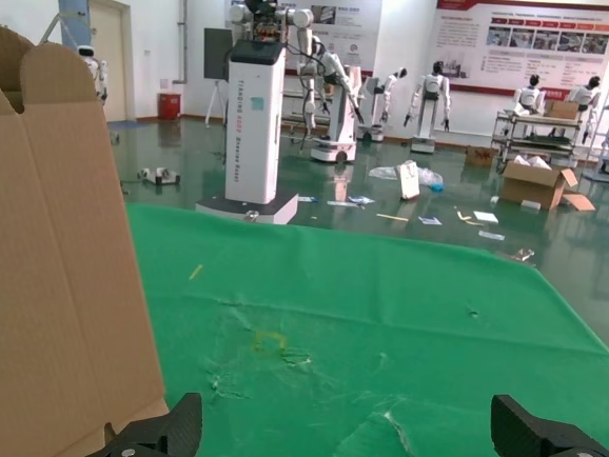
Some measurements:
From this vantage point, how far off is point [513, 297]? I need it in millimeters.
611 mm
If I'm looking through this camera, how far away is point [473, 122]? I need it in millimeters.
5994 mm
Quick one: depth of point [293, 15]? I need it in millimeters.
2512 mm
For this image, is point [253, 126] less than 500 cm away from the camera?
Yes
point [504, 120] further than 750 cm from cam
No
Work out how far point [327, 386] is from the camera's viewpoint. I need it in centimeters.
40.0 cm
